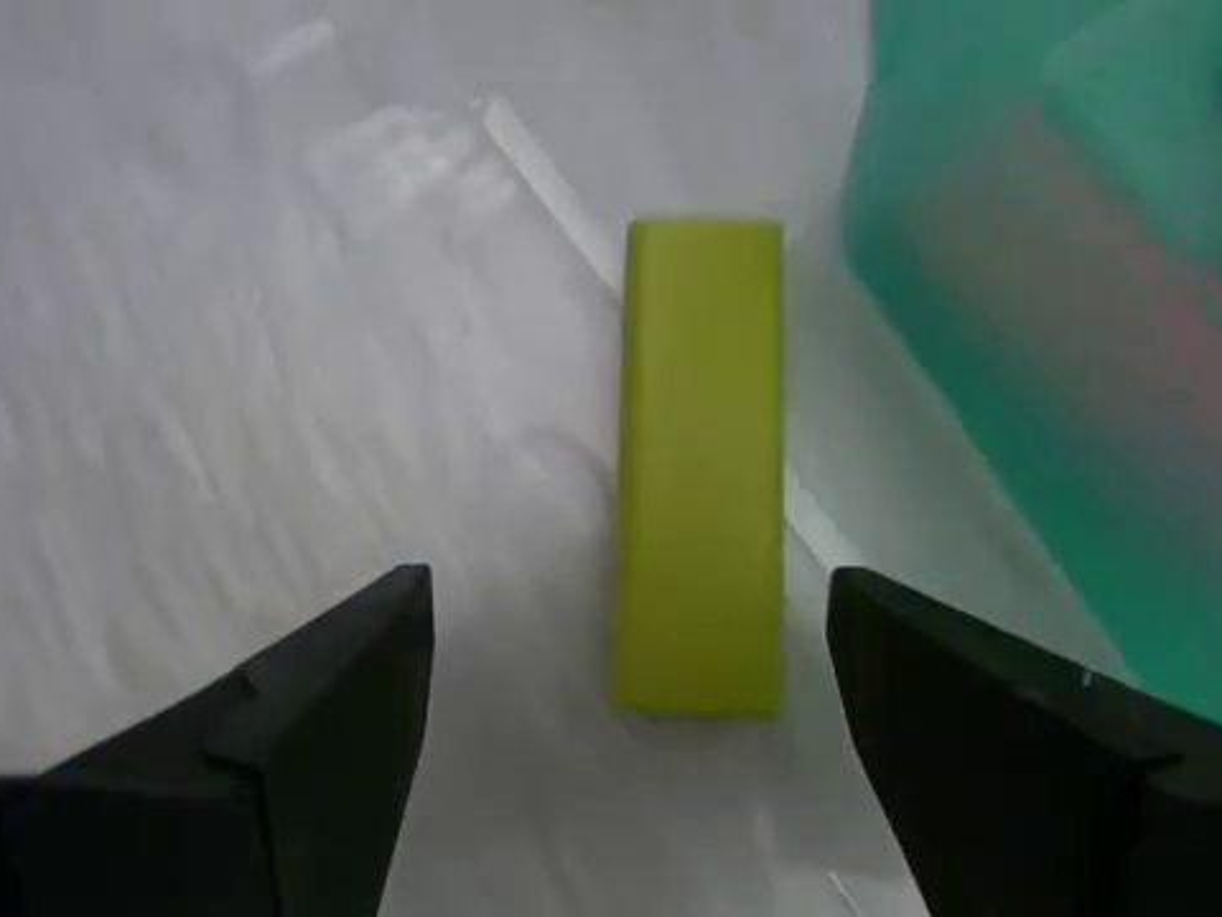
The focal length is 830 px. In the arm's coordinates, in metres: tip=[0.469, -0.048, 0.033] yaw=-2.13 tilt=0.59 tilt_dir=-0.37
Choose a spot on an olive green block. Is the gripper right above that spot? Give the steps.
Olive green block: at (703, 459)
Going straight down, the gripper lands at: (631, 606)
Gap right in the picture ≈ 0.011 m
Gap up in the picture ≈ 0.021 m
Picture right, in the arm's axes = (cos(yaw), sin(yaw)) = (cos(-2.13), sin(-2.13)) = (-0.531, -0.848)
Picture up, in the arm's axes = (-sin(yaw), cos(yaw)) = (0.848, -0.531)
Move = gap right × picture right + gap up × picture up = 0.011 × (-0.531, -0.848) + 0.021 × (0.848, -0.531) = (0.012, -0.020) m
Goal = tip + move = (0.469, -0.048) + (0.012, -0.020) = (0.481, -0.068) m
Length of the move = √(0.012² + (-0.020)²) = 0.023 m
Lined up (within 0.02 m)? 0.023 ≥ 0.02, so no
